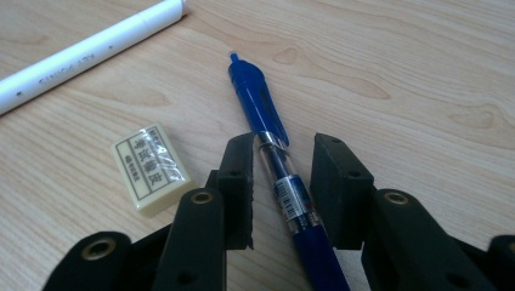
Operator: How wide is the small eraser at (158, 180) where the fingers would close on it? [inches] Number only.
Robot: 0.8
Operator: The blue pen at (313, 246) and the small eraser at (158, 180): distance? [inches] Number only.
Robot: 2.4
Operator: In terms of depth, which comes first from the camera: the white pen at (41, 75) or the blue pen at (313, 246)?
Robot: blue pen
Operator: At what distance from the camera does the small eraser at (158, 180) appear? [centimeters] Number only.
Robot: 9.9
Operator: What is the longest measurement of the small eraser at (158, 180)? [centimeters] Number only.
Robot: 3.3
